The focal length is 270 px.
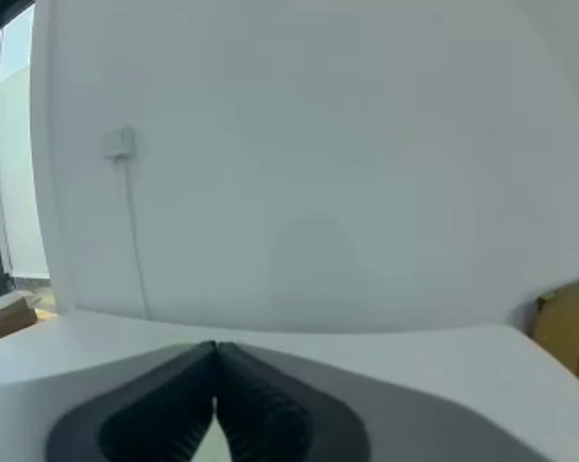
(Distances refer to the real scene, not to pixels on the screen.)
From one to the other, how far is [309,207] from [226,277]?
0.263 metres

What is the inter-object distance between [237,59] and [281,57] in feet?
0.351

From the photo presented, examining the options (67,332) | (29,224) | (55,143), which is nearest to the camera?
(67,332)

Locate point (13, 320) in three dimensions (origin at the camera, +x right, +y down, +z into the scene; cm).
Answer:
(-86.3, 31.9, 55.0)

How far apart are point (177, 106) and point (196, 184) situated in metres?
0.209

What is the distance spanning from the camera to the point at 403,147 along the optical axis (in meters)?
0.583

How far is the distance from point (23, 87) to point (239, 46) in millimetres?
1407

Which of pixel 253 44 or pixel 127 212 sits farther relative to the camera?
pixel 127 212

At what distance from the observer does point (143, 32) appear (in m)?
0.547

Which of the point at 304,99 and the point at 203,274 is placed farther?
the point at 203,274

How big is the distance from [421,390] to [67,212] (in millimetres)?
963

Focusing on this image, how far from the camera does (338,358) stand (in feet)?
1.591

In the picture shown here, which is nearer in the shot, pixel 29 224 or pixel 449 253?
pixel 449 253

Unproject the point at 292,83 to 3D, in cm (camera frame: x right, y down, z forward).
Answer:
(1.8, -33.6, 56.8)

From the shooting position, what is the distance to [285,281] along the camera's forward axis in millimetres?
634

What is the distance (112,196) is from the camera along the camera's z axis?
24.53 inches

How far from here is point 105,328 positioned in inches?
22.75

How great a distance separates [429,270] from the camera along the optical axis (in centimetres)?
61.9

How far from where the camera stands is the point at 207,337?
576mm

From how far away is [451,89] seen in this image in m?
0.562

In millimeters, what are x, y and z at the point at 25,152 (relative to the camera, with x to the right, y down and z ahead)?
(-1380, -414, 935)

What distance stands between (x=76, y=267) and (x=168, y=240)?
0.362 metres

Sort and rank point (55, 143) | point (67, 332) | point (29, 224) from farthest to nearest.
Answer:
1. point (29, 224)
2. point (55, 143)
3. point (67, 332)
